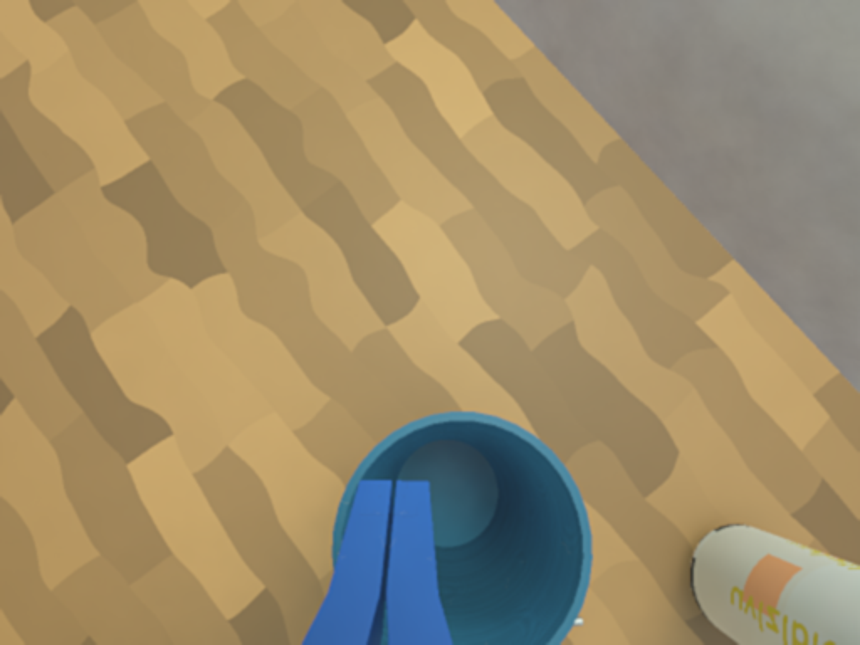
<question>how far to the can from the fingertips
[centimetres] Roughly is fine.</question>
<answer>around 18cm</answer>
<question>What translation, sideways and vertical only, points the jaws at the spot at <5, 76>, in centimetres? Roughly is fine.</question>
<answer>left: 25cm, up: 8cm</answer>
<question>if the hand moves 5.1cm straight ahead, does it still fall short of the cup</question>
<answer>yes</answer>
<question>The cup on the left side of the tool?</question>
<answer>no</answer>
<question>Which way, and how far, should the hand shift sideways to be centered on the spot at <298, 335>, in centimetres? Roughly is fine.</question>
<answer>left: 7cm</answer>
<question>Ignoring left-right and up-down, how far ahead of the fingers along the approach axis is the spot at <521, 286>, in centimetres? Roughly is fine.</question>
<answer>around 17cm</answer>
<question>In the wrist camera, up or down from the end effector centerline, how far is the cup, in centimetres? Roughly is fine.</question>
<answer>down: 12cm</answer>
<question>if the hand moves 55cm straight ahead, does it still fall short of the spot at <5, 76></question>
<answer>no</answer>
